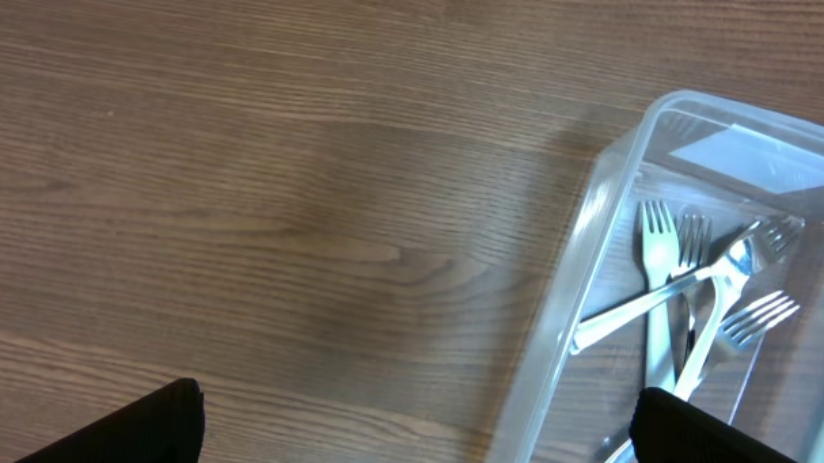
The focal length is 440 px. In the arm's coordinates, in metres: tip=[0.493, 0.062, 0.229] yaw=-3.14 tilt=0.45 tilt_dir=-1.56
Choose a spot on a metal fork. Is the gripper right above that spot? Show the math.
Metal fork: pixel (770, 310)
Going straight down, the gripper lands at: (422, 290)
Offset right in the image ≈ 0.260 m
Offset up in the image ≈ -0.012 m
Image right, in the arm's axes = (cos(yaw), sin(yaw)) = (cos(-3.14), sin(-3.14)) = (-1.000, -0.002)
Image up, in the arm's axes = (-sin(yaw), cos(yaw)) = (0.002, -1.000)
Move = offset right × image right + offset up × image up = 0.260 × (-1.000, -0.002) + (-0.012) × (0.002, -1.000) = (-0.260, 0.011) m
Goal = tip + move = (0.493, 0.062) + (-0.260, 0.011) = (0.233, 0.073) m
Length of the move = √((-0.260)² + 0.011²) = 0.260 m
Lined up (within 0.02 m)? 0.260 ≥ 0.02, so no
